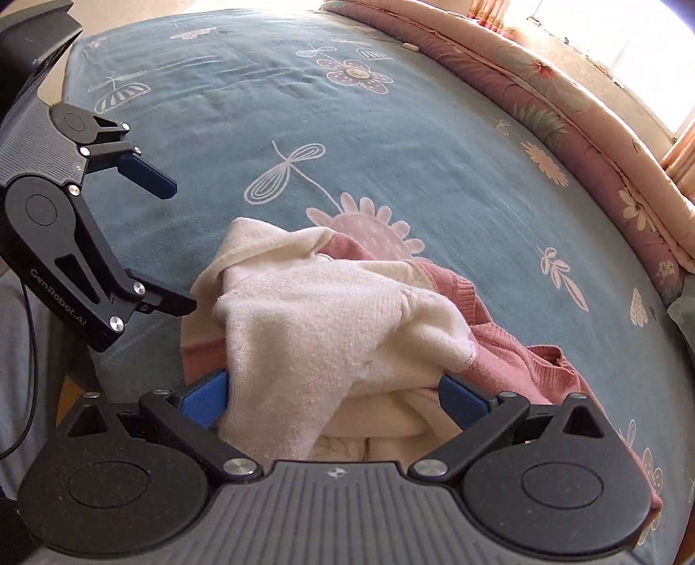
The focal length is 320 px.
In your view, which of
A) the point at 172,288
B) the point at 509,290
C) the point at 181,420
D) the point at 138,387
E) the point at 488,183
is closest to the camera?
the point at 181,420

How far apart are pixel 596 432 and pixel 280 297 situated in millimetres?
141

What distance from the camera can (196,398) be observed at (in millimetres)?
103

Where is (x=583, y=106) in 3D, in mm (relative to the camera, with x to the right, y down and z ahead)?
(647, -514, 555)

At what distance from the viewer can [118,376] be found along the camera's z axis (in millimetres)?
197

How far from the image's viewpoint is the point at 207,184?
0.979 ft

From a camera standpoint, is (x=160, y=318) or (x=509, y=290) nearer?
(x=160, y=318)

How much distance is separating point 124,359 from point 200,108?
1.148ft

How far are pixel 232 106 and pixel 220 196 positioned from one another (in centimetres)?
19.3

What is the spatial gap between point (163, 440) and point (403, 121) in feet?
1.755

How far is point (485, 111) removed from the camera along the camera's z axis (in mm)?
649

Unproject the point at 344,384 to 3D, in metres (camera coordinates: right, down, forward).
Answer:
(0.003, 0.037, 0.140)

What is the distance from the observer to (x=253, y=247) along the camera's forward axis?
18.9cm

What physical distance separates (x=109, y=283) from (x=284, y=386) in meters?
0.088

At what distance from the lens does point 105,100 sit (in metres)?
0.343

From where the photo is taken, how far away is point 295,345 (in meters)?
0.139

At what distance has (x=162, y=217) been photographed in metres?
0.267

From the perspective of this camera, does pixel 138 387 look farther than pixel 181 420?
Yes

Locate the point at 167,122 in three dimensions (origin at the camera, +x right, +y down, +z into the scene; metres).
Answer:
(-0.223, -0.233, 0.336)

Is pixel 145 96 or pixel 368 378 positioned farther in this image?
pixel 145 96

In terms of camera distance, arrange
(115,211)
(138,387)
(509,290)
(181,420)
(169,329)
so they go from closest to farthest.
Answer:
(181,420), (138,387), (169,329), (115,211), (509,290)

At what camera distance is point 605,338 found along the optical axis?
357 mm

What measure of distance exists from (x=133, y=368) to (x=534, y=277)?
1.447 feet
